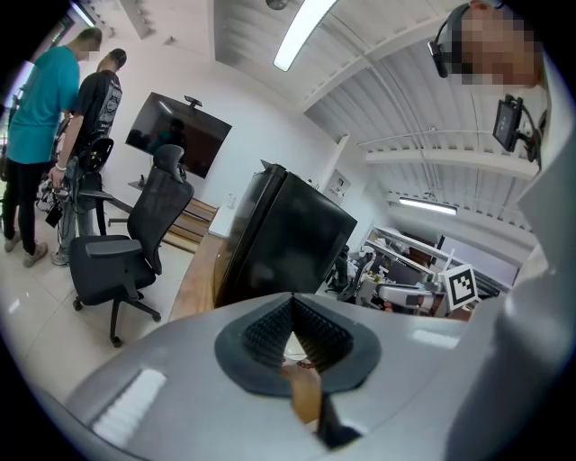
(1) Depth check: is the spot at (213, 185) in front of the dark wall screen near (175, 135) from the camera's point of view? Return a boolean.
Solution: false
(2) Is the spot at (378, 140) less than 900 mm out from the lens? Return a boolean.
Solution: false
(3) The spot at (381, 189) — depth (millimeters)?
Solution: 2920 mm
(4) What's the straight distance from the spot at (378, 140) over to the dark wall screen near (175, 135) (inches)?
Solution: 108.6 in
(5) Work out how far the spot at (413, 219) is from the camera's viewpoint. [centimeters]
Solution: 278.8 cm
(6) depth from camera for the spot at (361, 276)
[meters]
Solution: 1.443 m
